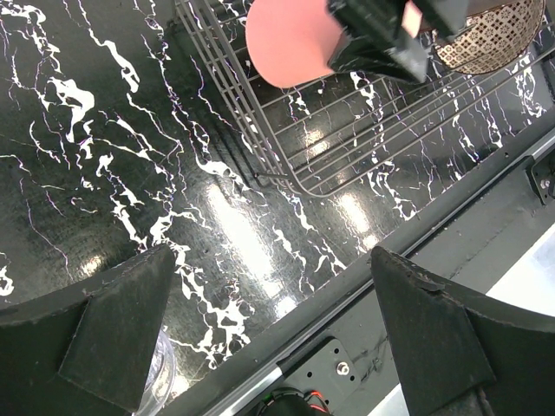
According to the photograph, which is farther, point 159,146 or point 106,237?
point 159,146

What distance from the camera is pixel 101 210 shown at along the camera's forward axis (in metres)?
0.308

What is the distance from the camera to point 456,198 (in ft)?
1.567

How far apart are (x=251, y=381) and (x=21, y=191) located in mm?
286

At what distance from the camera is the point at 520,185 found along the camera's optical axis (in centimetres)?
52.4

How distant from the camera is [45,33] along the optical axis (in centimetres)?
29.8

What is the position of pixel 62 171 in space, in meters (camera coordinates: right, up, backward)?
(-0.193, 0.036, -0.298)

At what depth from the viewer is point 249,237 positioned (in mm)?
359

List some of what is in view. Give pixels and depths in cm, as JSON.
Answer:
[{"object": "beige patterned bowl", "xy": [490, 39], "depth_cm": 42.0}]

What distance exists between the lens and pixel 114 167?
1.030 feet

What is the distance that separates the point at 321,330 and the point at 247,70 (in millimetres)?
303

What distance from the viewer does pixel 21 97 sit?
0.289 metres

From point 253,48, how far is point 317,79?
0.380 ft

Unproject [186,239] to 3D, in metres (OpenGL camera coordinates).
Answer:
(-0.092, -0.028, -0.335)

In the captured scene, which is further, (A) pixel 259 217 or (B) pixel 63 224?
(A) pixel 259 217

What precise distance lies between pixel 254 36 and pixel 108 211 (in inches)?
8.12

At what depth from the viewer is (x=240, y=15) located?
364 mm

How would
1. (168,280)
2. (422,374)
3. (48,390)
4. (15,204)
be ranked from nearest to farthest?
(48,390), (422,374), (168,280), (15,204)
